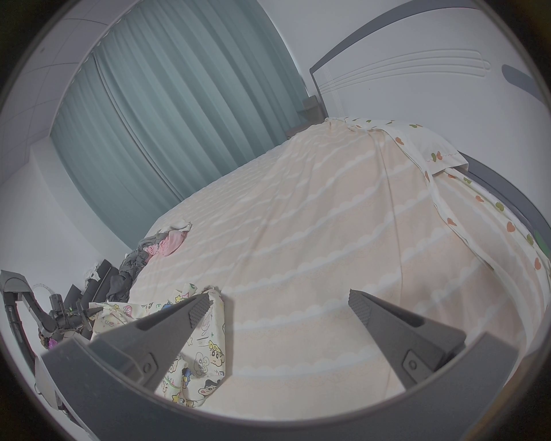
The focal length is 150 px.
Input: Can you tell how far point (256, 96) is from the camera?
[A] 3317 mm
[B] 1108 mm
[C] 640 mm
[D] 1917 mm
Output: [B]
Input: Can you tell how far point (171, 200) is from the camera?
[A] 2233 mm
[B] 1561 mm
Output: [B]
Input: Can you tell how far point (255, 103) is from the camera?
[A] 1148 mm
[B] 364 mm
[C] 205 mm
[D] 647 mm
Output: [A]
Input: Can you tell how far point (188, 146) is from the camera?
[A] 1903 mm
[B] 1253 mm
Output: [B]
Input: Can you tell how far point (266, 108) is from the camera?
[A] 638 mm
[B] 1191 mm
Output: [B]
